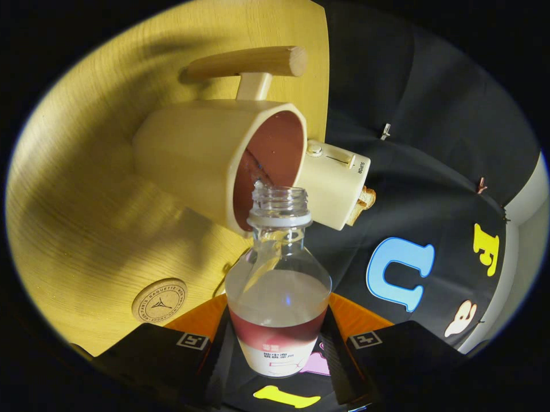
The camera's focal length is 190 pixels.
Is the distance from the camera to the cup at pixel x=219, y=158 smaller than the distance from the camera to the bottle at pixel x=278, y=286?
yes

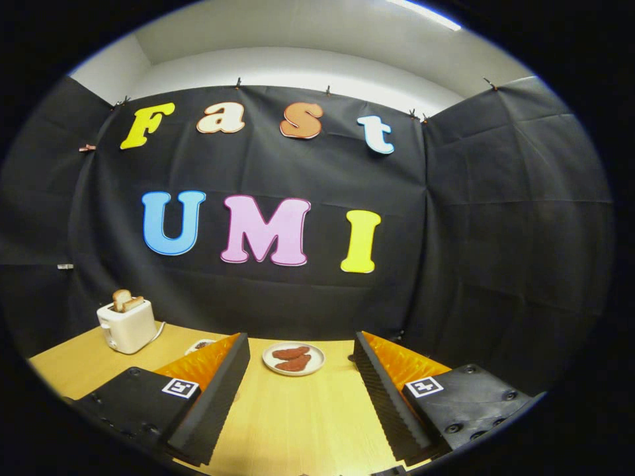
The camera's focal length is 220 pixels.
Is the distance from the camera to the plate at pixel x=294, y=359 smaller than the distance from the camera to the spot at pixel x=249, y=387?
no

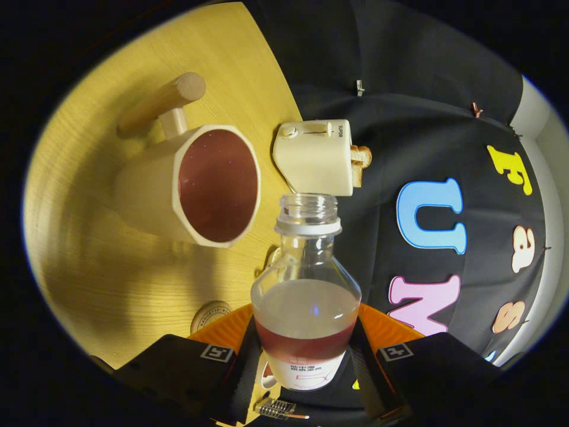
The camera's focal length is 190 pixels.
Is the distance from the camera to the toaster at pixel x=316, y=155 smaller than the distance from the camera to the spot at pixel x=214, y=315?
no

